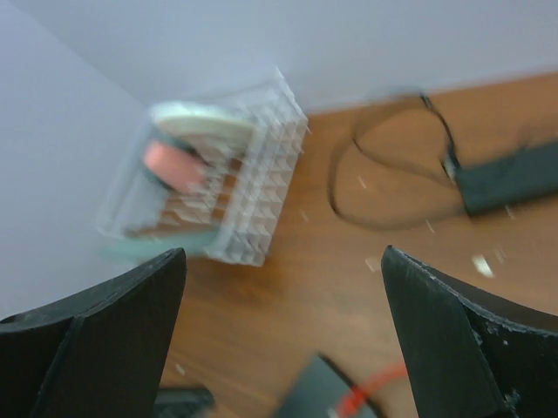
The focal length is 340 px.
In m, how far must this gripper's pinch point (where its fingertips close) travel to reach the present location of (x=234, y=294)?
0.440

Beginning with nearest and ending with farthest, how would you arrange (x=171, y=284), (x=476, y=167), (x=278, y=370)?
(x=171, y=284) < (x=476, y=167) < (x=278, y=370)

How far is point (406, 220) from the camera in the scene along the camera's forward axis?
453mm

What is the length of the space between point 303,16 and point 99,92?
1.556 feet

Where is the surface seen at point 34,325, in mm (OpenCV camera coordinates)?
(-49, 22, 66)

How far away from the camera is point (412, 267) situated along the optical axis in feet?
0.382

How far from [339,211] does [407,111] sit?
7.26 inches

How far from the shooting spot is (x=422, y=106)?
0.511 m

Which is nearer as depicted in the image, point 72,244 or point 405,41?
point 405,41

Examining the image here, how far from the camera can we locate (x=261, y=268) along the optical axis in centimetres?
55.5

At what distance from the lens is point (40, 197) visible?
61.2cm

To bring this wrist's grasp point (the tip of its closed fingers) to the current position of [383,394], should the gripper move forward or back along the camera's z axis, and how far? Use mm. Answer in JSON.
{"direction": "forward", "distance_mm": 236}

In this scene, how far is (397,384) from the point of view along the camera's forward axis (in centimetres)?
38.2

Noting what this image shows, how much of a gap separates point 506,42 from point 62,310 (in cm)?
50.7

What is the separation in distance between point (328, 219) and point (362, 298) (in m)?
0.132

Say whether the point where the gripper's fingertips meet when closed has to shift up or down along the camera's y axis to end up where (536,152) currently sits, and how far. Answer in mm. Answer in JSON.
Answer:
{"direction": "up", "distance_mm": 84}

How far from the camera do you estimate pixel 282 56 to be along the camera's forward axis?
1.691ft

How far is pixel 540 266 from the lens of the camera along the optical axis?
13.90 inches

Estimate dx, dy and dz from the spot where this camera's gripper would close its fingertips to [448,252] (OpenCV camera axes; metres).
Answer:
(0.196, 0.027, 0.259)

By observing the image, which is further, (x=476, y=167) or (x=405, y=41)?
(x=405, y=41)

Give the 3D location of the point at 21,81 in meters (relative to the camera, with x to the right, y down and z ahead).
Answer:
(-0.457, -0.230, 0.585)

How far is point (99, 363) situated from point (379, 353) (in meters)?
0.382

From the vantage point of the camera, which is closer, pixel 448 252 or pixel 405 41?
pixel 448 252

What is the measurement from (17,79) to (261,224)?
490 mm

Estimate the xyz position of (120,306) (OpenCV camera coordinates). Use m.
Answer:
(-0.044, 0.025, 0.091)

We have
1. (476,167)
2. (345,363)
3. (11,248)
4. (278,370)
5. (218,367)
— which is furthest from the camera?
(11,248)

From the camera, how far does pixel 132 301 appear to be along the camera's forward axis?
98 mm
